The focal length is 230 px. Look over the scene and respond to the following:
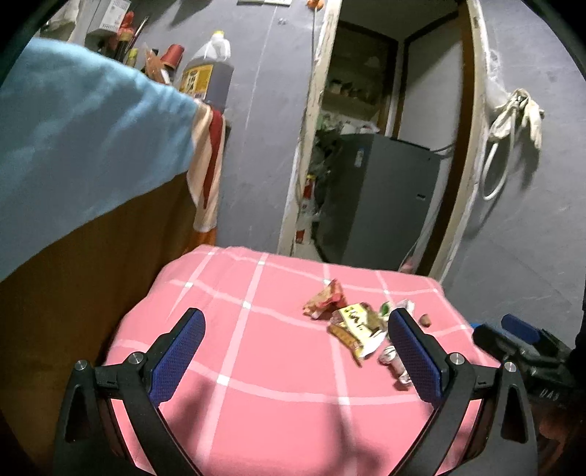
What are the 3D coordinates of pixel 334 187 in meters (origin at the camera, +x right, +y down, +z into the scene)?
(0.256, -0.386, 1.405)

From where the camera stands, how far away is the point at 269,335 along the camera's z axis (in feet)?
0.723

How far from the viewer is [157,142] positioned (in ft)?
0.642

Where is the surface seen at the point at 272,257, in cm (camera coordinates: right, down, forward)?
(-3.7, 1.8, 38.2)

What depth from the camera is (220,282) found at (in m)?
0.268

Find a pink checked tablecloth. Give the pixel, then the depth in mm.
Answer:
[256, 366], 181 mm

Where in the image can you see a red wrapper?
(324,298)

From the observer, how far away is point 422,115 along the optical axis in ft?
3.976

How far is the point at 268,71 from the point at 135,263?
0.615 m

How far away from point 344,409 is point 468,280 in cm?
99.1

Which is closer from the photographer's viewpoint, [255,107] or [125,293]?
[125,293]

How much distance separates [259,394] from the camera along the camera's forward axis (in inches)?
6.09

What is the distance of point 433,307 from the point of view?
1.015 feet

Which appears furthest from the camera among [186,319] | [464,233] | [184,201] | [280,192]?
[464,233]

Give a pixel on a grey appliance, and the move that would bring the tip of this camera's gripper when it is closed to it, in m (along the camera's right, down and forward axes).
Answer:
(381, 197), offset (0.444, -0.286, 0.946)

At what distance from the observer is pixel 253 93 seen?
53.2 centimetres

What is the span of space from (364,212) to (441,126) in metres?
0.804

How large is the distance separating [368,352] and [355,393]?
0.048 metres

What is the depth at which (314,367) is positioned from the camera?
0.195 meters

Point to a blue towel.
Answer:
[73,146]

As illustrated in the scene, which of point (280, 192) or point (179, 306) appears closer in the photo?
point (179, 306)

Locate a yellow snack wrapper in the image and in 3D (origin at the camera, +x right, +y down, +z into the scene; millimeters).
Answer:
[357,323], at (72, 89, 242)

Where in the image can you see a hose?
(513, 121)
